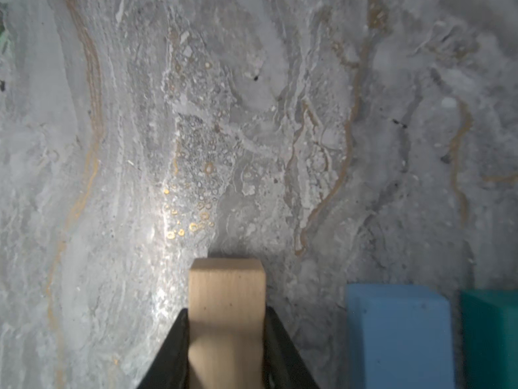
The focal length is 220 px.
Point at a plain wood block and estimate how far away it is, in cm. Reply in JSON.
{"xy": [228, 284], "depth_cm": 8.0}
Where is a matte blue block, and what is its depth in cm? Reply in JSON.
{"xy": [400, 333], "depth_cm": 7.7}
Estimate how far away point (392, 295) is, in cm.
7.9
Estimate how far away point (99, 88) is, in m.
0.109
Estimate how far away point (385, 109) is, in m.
0.091
